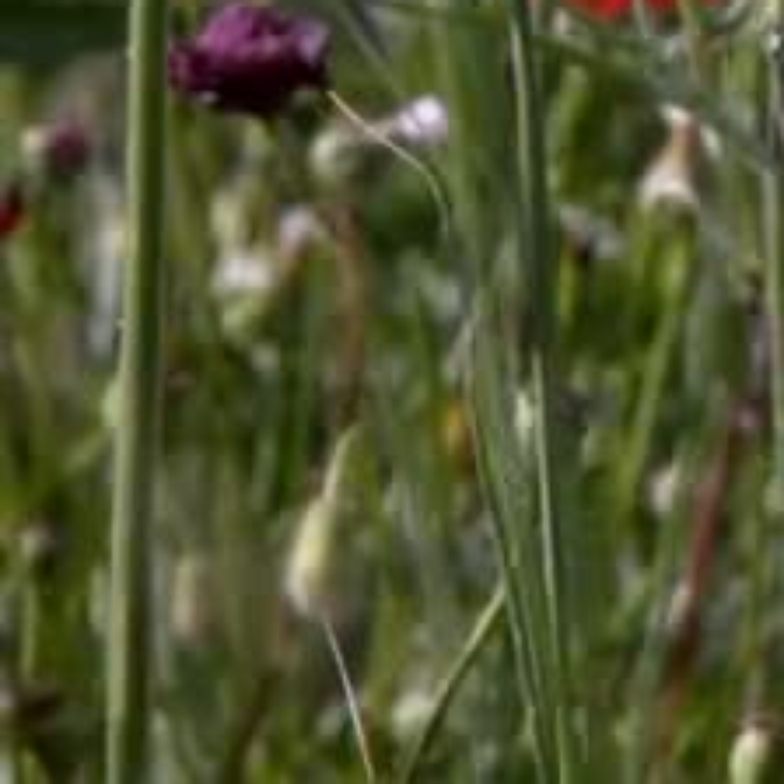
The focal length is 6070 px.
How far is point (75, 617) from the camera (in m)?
0.905
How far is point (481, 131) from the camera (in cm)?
59.7
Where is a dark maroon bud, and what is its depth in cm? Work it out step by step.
Pixel: (250, 61)
Edge pixels: (169, 71), (323, 50)
Span in pixels = sqrt((323 - 169)^2 + (71 - 50)^2) = 155 px
Real span: about 2.0 cm
Depth = focal length * real span / span in pixels = 6070 * 2.0 / 155 = 78.3 cm
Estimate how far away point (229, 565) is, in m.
0.877
